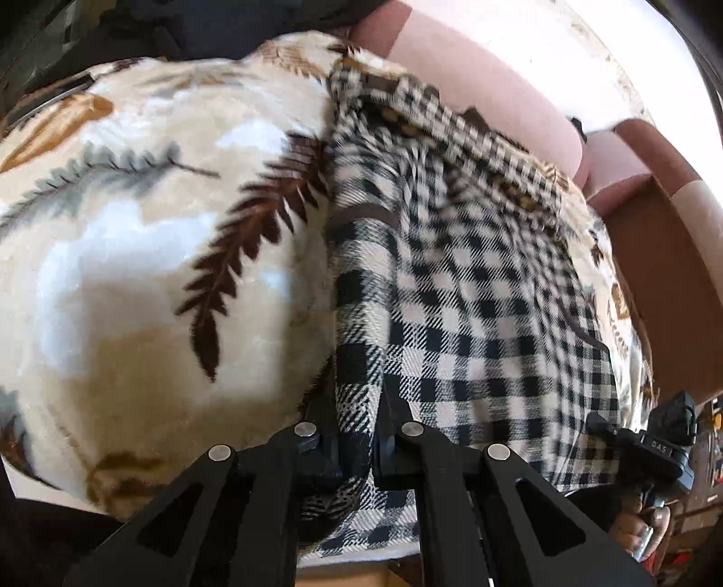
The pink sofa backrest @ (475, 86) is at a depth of 46.3 cm.
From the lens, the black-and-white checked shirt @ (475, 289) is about 17.6 cm away.
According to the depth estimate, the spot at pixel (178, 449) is 7.5 cm from the camera.
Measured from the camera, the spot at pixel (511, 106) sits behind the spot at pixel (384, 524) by 38.4 cm.
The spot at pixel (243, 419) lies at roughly 9.3 cm from the camera.
